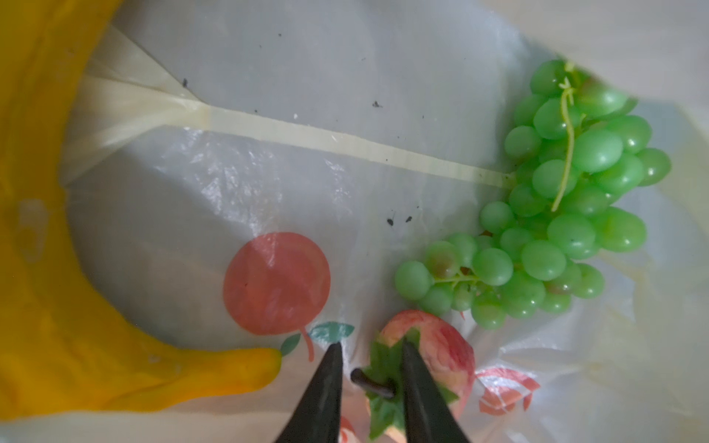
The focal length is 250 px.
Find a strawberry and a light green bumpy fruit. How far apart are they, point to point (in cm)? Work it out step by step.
Strawberry: pixel (444, 348), depth ≈ 11.7 cm
Light green bumpy fruit: pixel (412, 277), depth ≈ 12.5 cm
Difference across the image ≈ 3.2 cm
Depth difference = 12.5 − 11.7 = 0.8 cm
Straight-line distance = √(difference across the image² + depth difference²) = √(3.2² + 0.8²) = 3.3 cm
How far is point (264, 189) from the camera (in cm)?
10.1
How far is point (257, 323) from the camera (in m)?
0.11
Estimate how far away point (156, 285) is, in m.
0.09
